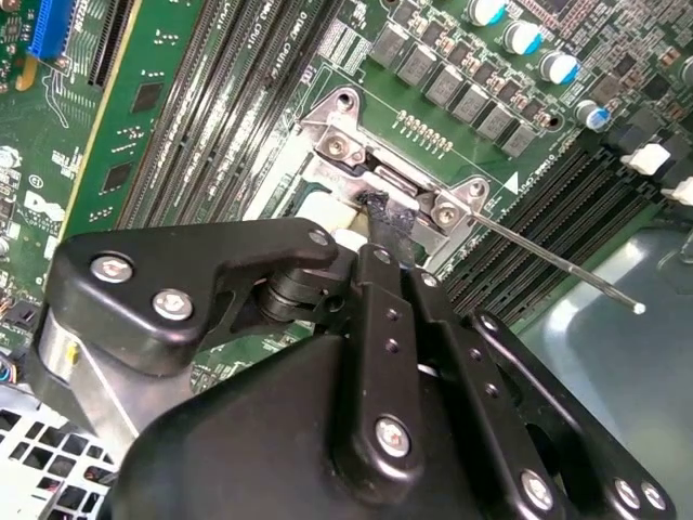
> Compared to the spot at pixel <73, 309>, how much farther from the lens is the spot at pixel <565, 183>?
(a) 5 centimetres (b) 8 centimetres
b
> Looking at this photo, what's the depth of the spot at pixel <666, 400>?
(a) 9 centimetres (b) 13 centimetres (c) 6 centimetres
b
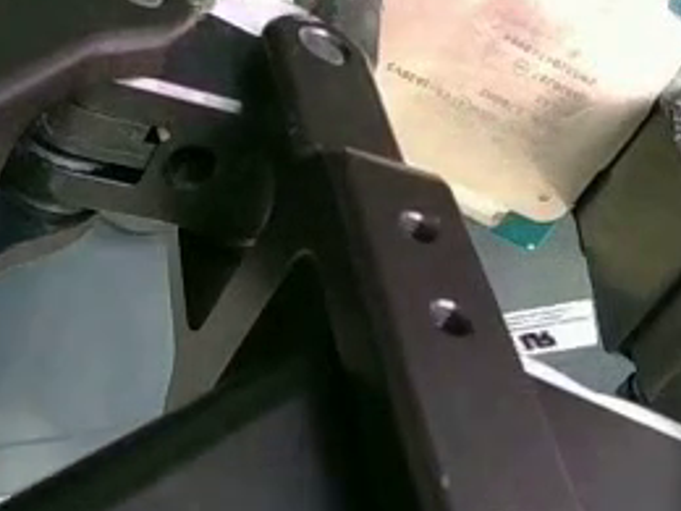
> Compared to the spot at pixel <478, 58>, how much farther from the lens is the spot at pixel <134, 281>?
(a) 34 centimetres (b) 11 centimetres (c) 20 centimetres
c
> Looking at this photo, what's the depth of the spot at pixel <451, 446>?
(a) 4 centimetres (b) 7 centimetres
b
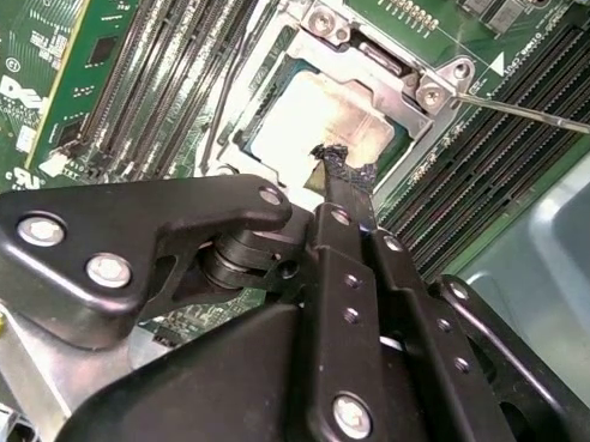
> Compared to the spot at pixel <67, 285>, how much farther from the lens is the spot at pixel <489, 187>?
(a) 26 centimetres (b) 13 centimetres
b
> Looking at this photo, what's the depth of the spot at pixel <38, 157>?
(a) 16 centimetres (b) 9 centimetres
a
